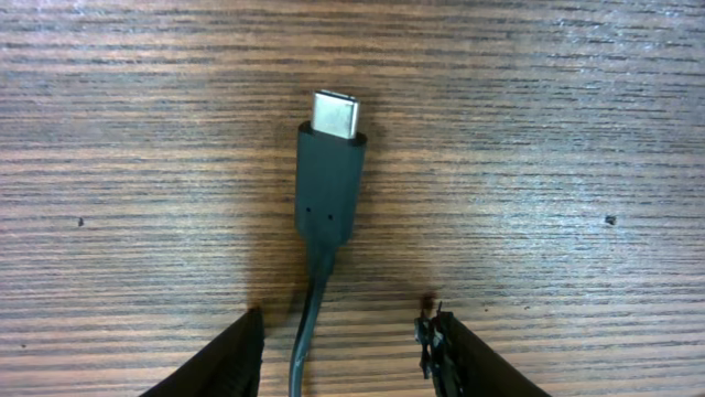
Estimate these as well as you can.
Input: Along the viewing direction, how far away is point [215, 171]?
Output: About 71 millimeters.
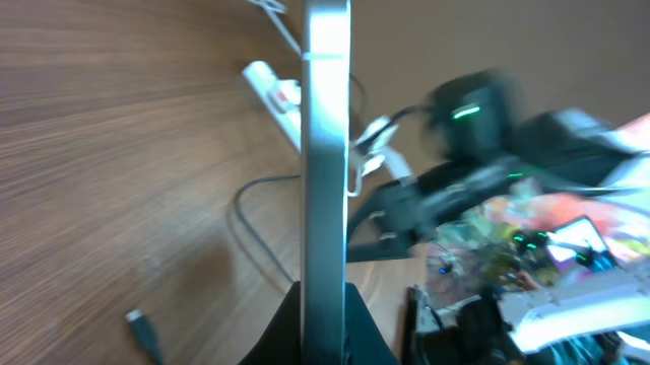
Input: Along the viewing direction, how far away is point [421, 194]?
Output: About 316 millimeters.
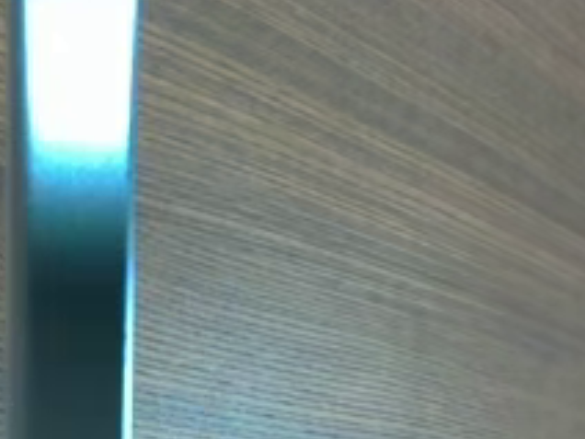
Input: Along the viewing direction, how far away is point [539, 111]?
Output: About 372 millimeters.
